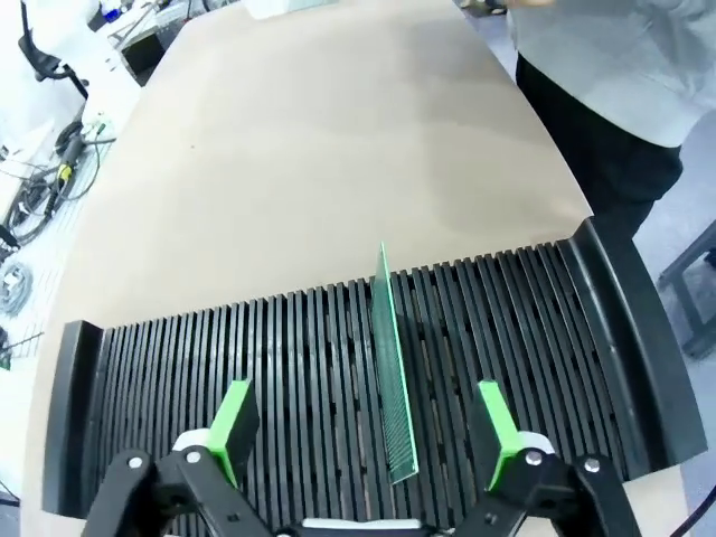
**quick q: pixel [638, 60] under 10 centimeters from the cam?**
Nope.

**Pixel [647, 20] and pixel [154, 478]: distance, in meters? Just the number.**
0.449

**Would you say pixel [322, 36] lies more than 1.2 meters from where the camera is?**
Nope.

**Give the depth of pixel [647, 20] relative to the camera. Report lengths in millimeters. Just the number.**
238

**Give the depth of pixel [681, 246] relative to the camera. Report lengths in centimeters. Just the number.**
114.6

